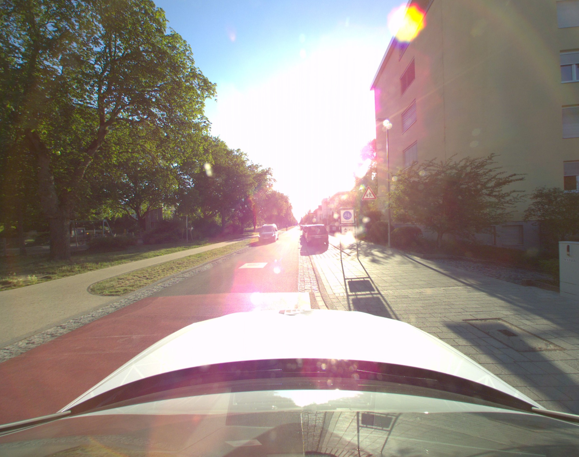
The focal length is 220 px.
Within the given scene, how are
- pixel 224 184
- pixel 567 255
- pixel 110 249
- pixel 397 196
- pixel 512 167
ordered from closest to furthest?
pixel 567 255 → pixel 397 196 → pixel 512 167 → pixel 110 249 → pixel 224 184

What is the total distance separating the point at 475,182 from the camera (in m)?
9.55

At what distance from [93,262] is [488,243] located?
1907 cm

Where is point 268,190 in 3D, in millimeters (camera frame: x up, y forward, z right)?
(7544, 44448, -5157)

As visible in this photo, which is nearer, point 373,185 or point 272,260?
point 272,260

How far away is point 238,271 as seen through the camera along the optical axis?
306 inches

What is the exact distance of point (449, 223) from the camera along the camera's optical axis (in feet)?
30.2

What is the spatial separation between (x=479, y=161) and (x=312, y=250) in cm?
937

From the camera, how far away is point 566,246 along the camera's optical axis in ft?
12.7

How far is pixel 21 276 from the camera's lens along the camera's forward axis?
694 centimetres

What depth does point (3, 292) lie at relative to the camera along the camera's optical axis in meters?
5.64

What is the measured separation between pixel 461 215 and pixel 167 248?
1675 centimetres

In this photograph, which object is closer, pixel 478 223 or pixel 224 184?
pixel 478 223

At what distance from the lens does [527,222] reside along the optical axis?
1115cm

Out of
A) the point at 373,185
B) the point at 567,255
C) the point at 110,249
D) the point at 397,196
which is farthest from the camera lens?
the point at 373,185

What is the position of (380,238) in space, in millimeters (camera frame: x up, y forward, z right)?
(-766, 14991, 6053)

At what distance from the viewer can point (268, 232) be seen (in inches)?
888

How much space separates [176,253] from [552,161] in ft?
68.7

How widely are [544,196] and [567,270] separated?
8.00m

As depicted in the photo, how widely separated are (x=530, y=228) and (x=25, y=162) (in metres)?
23.2

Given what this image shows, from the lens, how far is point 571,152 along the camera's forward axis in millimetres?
10852

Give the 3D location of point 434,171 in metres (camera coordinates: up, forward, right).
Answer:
(3.23, 12.60, 8.19)

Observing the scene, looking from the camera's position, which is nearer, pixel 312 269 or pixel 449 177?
pixel 312 269
